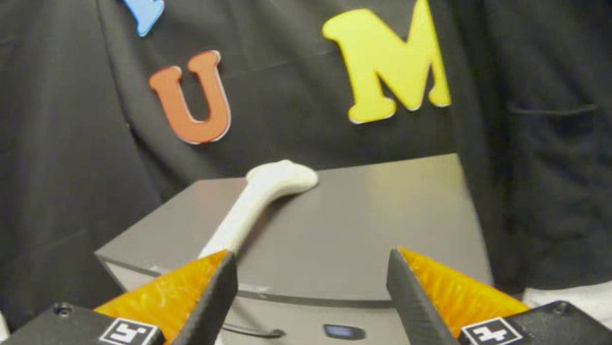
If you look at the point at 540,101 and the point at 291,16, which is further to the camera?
the point at 291,16

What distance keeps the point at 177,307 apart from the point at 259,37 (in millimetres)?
773

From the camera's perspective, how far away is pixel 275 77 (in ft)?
2.505

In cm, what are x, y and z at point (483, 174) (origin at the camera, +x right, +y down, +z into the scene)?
(20.6, 0.9, 32.8)

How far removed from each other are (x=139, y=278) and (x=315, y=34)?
685mm

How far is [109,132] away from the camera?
911 mm

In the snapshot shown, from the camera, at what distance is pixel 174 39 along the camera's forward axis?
792mm

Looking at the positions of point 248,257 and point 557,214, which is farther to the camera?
point 248,257

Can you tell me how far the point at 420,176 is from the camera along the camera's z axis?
0.466m

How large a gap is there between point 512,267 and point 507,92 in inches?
10.26

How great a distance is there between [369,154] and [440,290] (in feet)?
2.308

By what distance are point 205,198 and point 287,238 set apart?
25.5cm

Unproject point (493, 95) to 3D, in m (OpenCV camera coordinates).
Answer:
(0.199, -0.087, 0.284)

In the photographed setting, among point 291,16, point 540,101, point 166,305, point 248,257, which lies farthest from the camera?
point 291,16

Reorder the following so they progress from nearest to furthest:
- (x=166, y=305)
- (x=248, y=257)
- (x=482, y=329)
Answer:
(x=482, y=329)
(x=166, y=305)
(x=248, y=257)

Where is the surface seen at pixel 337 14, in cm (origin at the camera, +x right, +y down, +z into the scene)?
(7.1, -42.0, 65.0)

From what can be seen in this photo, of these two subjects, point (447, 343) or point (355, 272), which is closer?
point (447, 343)

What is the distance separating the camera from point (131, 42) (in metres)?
0.837

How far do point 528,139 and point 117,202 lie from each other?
1114mm

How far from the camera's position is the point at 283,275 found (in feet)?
1.033

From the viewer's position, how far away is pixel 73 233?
0.783 metres

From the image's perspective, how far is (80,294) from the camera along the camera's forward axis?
0.762 meters

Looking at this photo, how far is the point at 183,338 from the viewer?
0.264 feet
